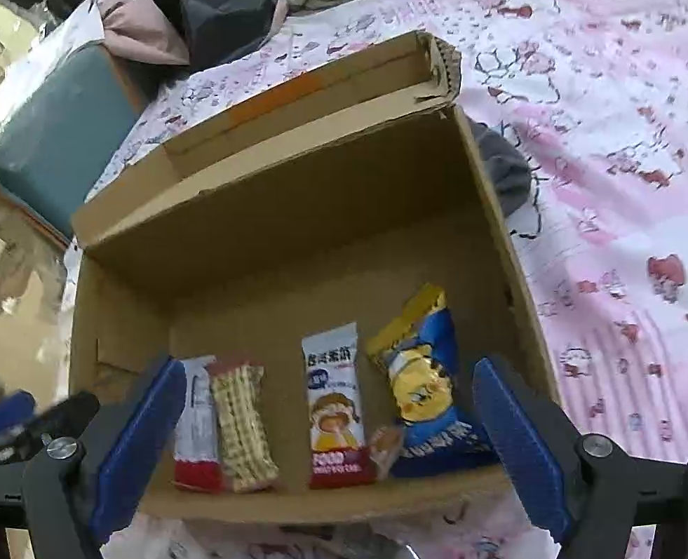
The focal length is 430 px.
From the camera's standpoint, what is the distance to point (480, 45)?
1.497 feet

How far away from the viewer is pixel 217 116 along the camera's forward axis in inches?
15.80

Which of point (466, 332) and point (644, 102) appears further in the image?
point (644, 102)

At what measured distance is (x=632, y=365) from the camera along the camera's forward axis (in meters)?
0.210

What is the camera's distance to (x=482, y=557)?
7.85 inches

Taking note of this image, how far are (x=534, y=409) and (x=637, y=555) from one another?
0.178m

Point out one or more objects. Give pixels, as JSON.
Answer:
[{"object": "small clear-wrapped snack", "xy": [384, 447]}]

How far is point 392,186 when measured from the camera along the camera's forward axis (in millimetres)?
265

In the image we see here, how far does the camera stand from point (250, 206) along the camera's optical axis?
0.873 feet

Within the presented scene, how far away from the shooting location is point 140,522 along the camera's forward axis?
287 millimetres

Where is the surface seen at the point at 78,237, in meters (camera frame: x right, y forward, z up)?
(-0.203, 0.286, 0.029)

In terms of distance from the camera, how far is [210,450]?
290 millimetres

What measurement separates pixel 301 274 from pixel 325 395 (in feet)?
0.322

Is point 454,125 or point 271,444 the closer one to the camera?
point 454,125

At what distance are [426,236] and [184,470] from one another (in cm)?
24.9

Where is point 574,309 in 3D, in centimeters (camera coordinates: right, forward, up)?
(14.8, 25.0, -2.2)

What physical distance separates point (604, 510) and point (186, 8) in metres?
1.010

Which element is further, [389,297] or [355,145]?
[389,297]
